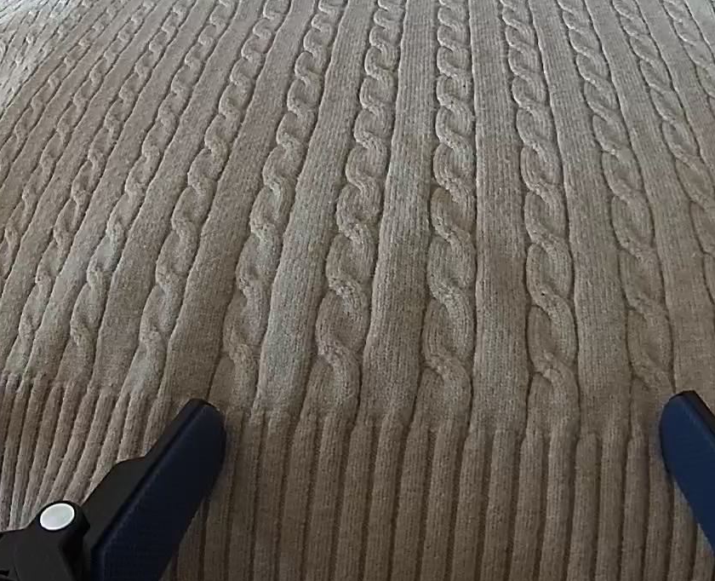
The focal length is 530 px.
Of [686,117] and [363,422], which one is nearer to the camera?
[363,422]

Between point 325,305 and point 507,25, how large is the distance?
0.462ft

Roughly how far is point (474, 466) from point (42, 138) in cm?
20.4

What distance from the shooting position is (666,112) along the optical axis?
14.8cm

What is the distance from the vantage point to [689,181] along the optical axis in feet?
0.43

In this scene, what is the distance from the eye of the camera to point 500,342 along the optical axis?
4.57 inches

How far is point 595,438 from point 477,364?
31 millimetres

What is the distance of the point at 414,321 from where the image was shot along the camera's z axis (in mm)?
123

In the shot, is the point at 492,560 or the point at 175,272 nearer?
the point at 492,560

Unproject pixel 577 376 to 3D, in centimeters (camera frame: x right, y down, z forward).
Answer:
(4.9, 2.0, 11.0)

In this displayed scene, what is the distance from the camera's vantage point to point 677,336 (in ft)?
0.36

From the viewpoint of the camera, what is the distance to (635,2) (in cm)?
18.9

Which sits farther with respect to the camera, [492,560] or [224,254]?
[224,254]

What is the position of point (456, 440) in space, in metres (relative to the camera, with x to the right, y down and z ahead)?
(0.020, 0.032, 0.107)

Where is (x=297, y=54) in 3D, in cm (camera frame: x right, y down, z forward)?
(-2.6, -9.1, 19.0)

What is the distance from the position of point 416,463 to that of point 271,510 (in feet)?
0.11

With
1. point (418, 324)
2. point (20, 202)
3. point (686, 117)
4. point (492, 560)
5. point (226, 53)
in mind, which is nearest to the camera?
point (492, 560)

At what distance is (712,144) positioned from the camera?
0.453 feet

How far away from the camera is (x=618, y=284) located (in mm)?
119

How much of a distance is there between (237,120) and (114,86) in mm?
77

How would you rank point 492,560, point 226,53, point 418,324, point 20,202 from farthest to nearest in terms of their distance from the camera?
point 226,53, point 20,202, point 418,324, point 492,560

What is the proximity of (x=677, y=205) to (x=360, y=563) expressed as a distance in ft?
0.41

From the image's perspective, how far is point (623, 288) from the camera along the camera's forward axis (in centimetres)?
12.0
